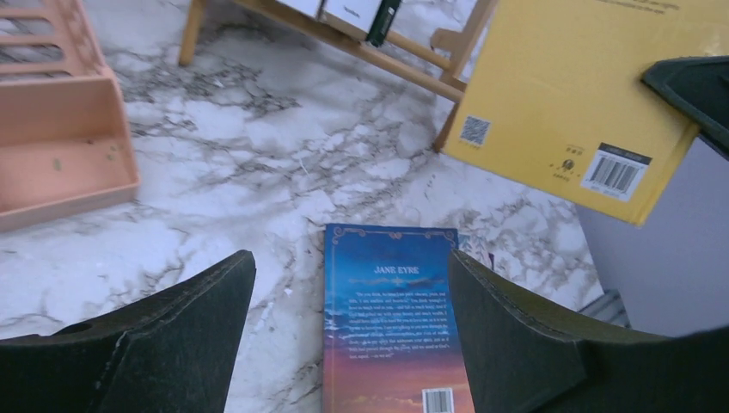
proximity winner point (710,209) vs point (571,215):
point (710,209)
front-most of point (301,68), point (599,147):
point (599,147)
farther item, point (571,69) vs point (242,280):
point (571,69)
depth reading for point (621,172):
0.25 m
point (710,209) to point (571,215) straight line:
0.20 m
